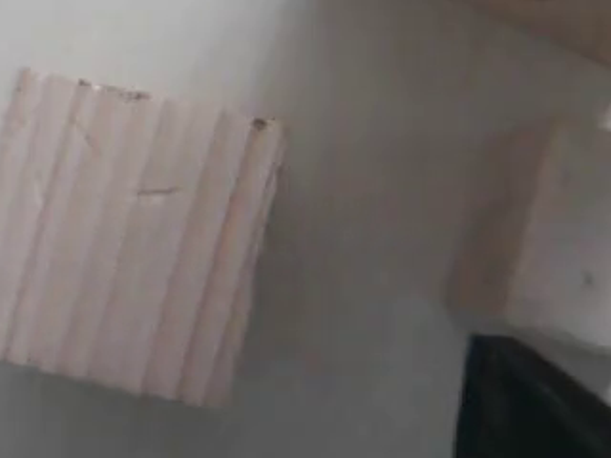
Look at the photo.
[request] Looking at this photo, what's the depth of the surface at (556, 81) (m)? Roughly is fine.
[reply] 0.22 m
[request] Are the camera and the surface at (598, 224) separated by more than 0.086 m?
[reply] yes
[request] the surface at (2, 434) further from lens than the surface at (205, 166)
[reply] yes
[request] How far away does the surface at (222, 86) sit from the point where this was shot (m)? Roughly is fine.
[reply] 0.21 m
